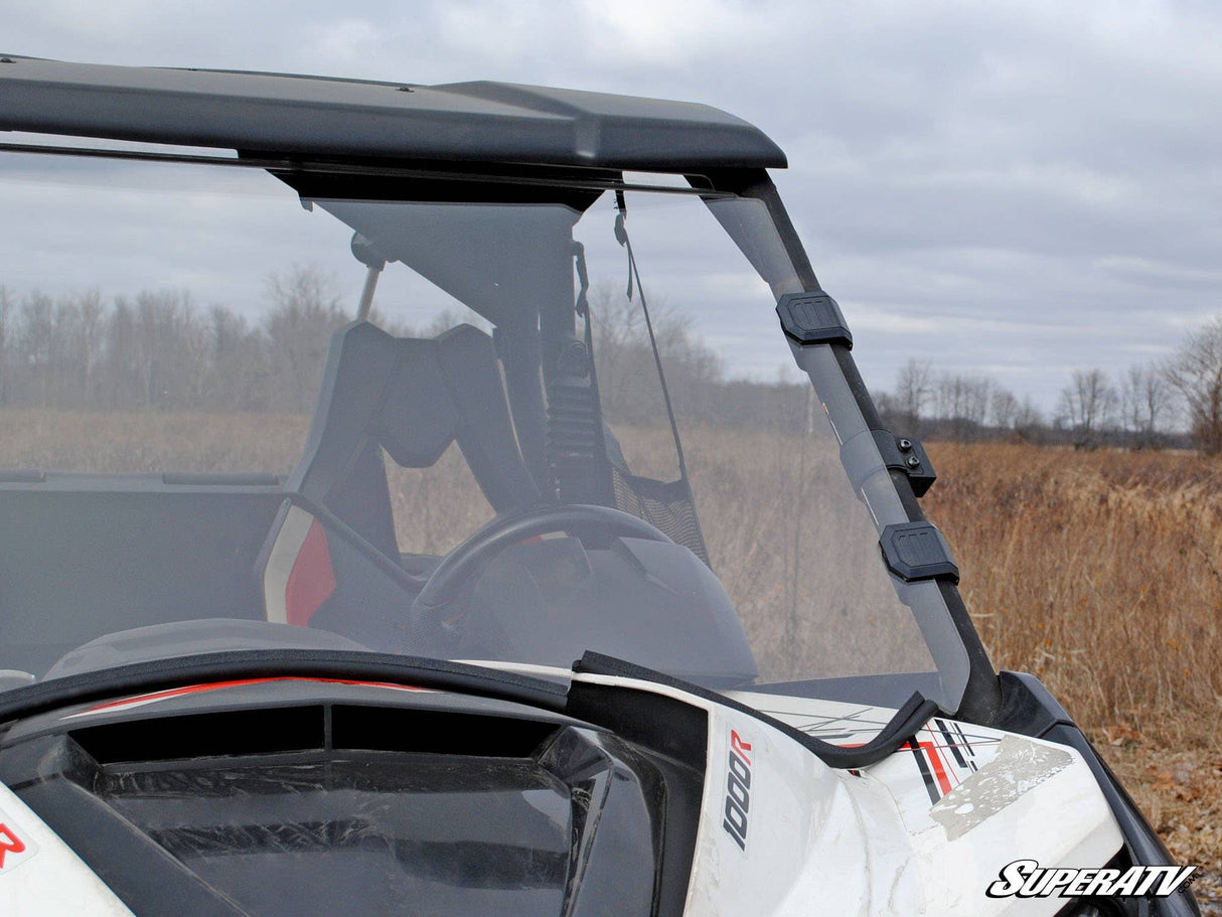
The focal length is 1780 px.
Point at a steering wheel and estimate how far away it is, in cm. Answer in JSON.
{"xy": [512, 536], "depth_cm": 239.4}
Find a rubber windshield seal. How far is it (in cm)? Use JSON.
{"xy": [810, 744], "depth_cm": 216.3}
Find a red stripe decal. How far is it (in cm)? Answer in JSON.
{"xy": [240, 683], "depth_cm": 194.6}
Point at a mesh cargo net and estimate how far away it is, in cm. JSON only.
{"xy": [661, 507], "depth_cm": 252.6}
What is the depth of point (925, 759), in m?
2.183
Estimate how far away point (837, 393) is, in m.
2.566
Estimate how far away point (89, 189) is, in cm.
235.7
